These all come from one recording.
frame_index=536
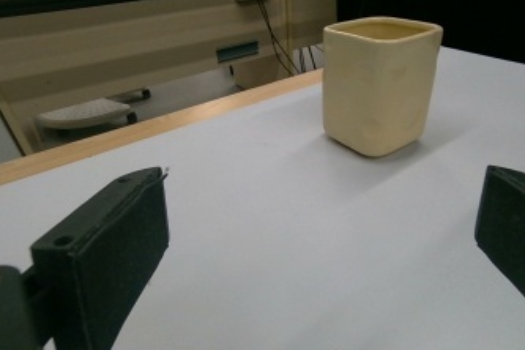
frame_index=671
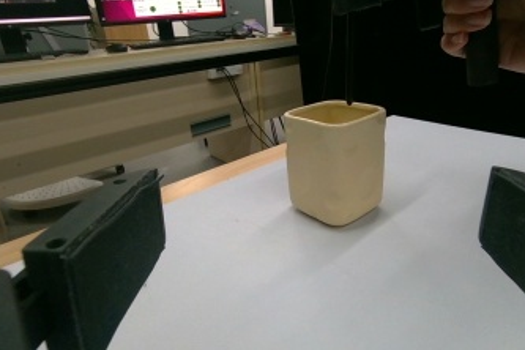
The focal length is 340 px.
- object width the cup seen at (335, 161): 0.10 m
